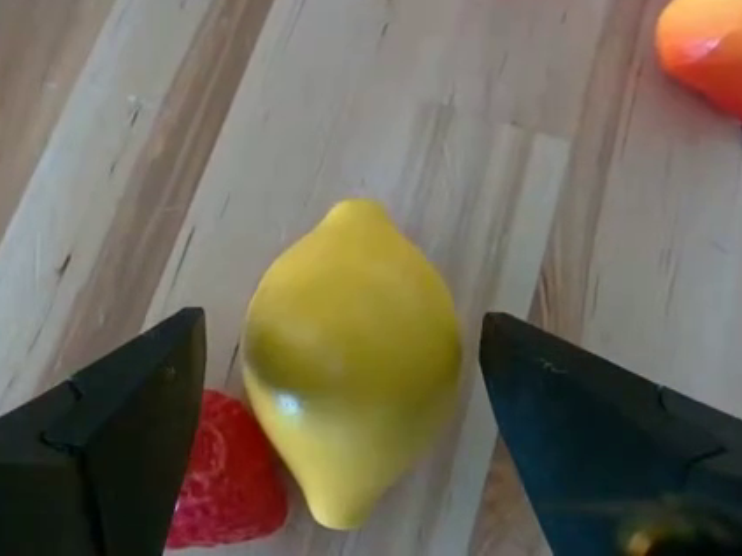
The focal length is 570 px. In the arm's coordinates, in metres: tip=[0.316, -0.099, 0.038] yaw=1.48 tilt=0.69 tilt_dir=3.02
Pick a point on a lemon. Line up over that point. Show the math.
Lemon: at (351, 360)
Going straight down, the gripper lands at: (342, 343)
Error right in the image ≈ 0.000 m
Error up in the image ≈ -0.005 m
Image right, in the arm's axes = (cos(yaw), sin(yaw)) = (cos(1.48), sin(1.48)) = (0.091, 0.996)
Image up, in the arm's axes = (-sin(yaw), cos(yaw)) = (-0.996, 0.091)
Move = error right × image right + error up × image up = 0.000 × (0.091, 0.996) + (-0.005) × (-0.996, 0.091) = (0.005, 0.000) m
Target = tip + move = (0.316, -0.099) + (0.005, 0.000) = (0.321, -0.099) m
Length of the move = √(0.005² + 0.000²) = 0.005 m
Lined up before moving (within 0.02 m)? 0.005 < 0.02, so yes
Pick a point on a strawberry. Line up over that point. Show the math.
Strawberry: at (228, 469)
Going straight down, the gripper lands at: (342, 343)
Error right in the image ≈ -0.021 m
Error up in the image ≈ -0.022 m
Image right, in the arm's axes = (cos(yaw), sin(yaw)) = (cos(1.48), sin(1.48)) = (0.091, 0.996)
Image up, in the arm's axes = (-sin(yaw), cos(yaw)) = (-0.996, 0.091)
Move = error right × image right + error up × image up = -0.021 × (0.091, 0.996) + (-0.022) × (-0.996, 0.091) = (0.020, -0.023) m
Target = tip + move = (0.316, -0.099) + (0.020, -0.023) = (0.336, -0.122) m
Length of the move = √(0.020² + (-0.023)²) = 0.030 m
Lined up before moving (within 0.02 m)? 0.030 ≥ 0.02, so no
